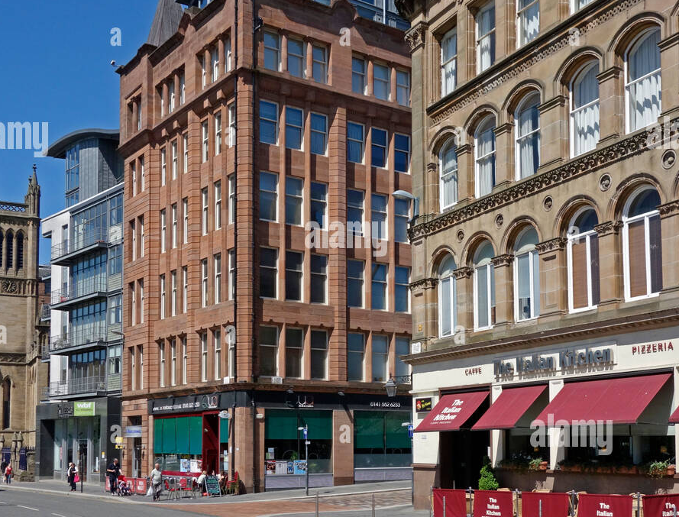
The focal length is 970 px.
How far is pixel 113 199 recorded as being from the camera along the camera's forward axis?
69738mm

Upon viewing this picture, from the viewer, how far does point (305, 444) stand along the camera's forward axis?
50413 mm

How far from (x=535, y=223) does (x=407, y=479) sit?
29.4 m

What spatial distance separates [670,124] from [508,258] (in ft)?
25.4

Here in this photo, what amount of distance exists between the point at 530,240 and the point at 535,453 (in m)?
6.36

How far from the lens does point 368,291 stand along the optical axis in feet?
180

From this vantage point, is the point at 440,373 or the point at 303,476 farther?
the point at 303,476

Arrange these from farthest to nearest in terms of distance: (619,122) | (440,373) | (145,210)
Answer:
(145,210) > (440,373) > (619,122)

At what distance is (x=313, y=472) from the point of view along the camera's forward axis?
50.9m

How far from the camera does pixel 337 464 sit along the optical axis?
169 feet

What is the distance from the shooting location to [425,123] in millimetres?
35491

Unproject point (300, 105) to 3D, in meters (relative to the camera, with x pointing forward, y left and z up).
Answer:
(53.55, 2.14, 8.43)

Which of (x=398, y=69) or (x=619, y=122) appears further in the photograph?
(x=398, y=69)

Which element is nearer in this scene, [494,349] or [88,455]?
[494,349]

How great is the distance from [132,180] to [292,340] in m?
19.4

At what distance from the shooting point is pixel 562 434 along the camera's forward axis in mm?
27095

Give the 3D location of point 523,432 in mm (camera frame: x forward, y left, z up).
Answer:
(29142, -5535, -5238)

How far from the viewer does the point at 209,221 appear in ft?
178

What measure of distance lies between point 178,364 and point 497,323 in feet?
99.7

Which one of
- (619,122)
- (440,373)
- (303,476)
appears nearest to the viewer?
(619,122)

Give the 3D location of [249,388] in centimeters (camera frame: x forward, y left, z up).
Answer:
(4876, 453, -652)

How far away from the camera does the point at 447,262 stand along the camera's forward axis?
112ft

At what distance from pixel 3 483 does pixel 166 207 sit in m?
30.6
